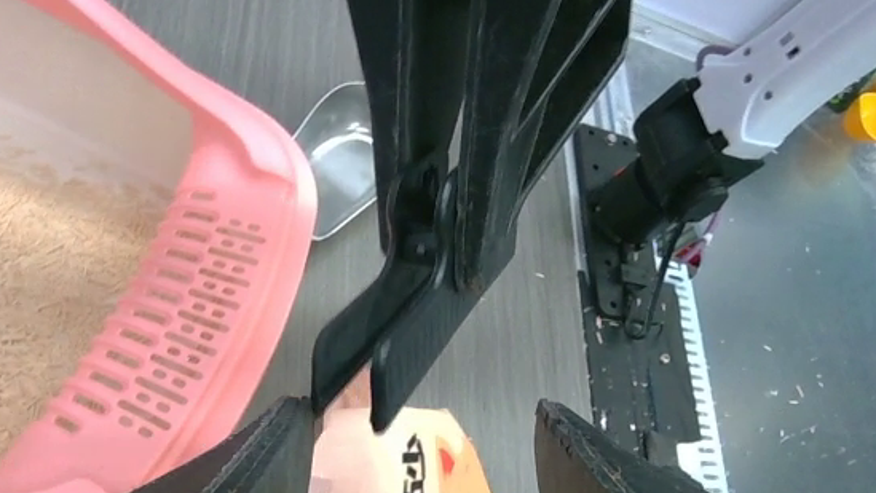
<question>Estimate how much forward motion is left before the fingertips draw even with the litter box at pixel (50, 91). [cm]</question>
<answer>approx. 28.2 cm</answer>
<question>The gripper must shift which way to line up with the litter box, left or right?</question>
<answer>left</answer>
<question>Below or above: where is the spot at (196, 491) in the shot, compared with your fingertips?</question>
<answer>below</answer>
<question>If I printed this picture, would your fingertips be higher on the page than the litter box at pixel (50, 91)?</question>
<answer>no</answer>
